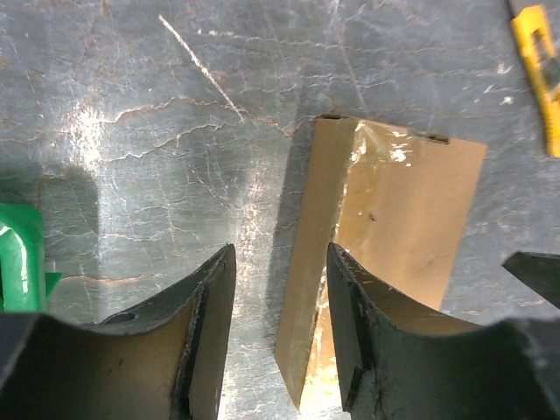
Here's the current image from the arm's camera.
The gripper's remaining advance to be level with the box near (389,192) is 50 mm.
Depth-wise, along the approach, the yellow cutter near (529,24) lies in front of the fingers by 177 mm.
Seen from the wrist camera, the box near (389,192) is offset from the fingertips by 61 mm right.
The left/right gap between the gripper fingers and the yellow cutter near (529,24) measures 178 mm right.
